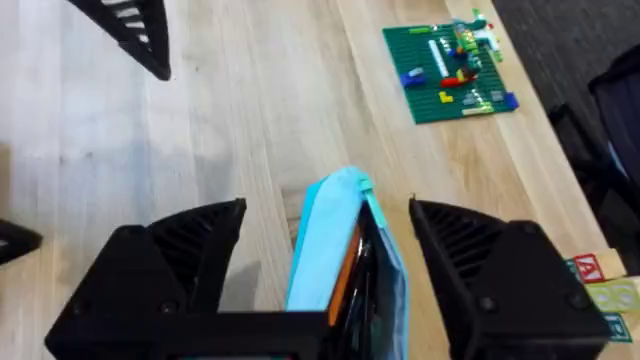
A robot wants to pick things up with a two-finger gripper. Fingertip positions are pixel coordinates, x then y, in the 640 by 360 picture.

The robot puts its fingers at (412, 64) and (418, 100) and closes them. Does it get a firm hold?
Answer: Yes

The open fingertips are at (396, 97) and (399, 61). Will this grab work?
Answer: No

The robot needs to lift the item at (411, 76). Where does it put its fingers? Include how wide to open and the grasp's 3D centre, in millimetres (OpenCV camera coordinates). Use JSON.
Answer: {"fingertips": [[411, 67], [413, 97]], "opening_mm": 49, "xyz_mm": [123, -129, 510]}

